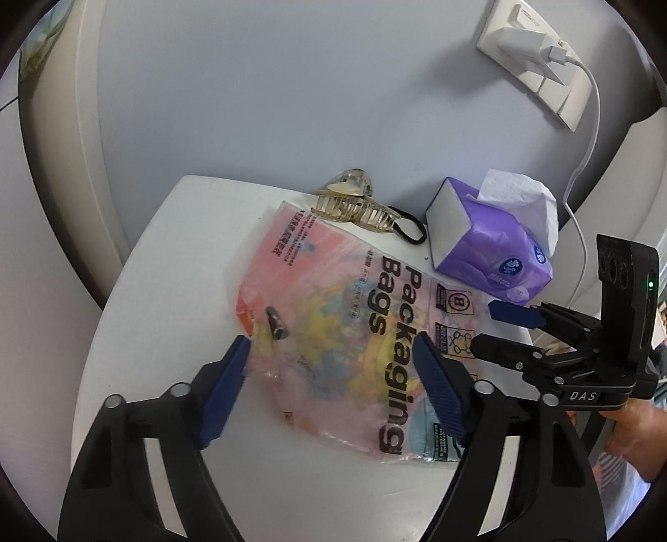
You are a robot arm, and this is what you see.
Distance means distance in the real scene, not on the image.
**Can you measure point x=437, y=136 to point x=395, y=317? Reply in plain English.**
The segment joining point x=437, y=136 and point x=395, y=317 has a length of 7 in.

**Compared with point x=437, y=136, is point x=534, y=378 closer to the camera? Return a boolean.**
True

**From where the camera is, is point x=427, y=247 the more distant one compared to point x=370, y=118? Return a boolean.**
True

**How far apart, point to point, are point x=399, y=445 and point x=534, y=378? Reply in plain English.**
Straight-line distance, point x=399, y=445 to point x=534, y=378: 4 in.

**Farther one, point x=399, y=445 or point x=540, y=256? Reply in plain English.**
In terms of distance to the camera, between point x=399, y=445 and point x=540, y=256 the larger belongs to point x=540, y=256.

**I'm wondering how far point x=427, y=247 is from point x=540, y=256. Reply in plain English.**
Measured in 3D, the distance from point x=540, y=256 to point x=427, y=247 is 5 in.

